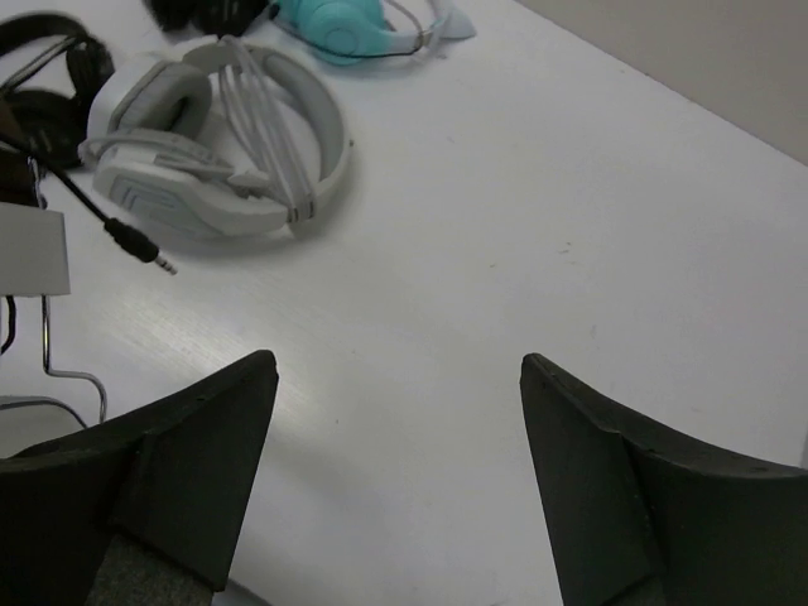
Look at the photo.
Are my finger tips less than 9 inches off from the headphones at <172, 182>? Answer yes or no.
no
